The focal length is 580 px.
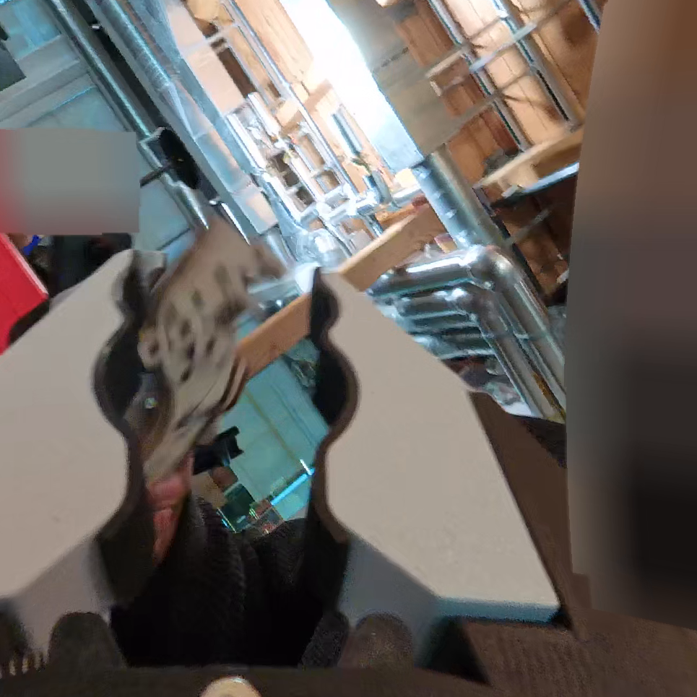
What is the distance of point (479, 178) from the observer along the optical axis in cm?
368.1

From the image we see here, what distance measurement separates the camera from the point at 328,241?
4.483m

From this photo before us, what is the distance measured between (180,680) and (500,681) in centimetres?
3.1

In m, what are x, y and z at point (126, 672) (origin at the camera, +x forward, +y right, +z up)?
(0.052, -0.021, -0.030)

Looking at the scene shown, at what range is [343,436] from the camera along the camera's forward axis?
86 millimetres

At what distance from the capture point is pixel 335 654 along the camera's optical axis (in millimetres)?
365

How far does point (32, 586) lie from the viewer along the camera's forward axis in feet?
0.196

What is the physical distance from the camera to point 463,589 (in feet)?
0.227

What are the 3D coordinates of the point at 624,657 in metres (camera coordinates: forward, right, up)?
(0.066, 0.026, -0.031)

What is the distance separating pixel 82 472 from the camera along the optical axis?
0.073 meters

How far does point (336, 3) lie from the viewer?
272.1cm

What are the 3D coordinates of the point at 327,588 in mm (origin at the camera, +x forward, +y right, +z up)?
(81, -4, -32)

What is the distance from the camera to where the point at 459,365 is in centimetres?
441.5
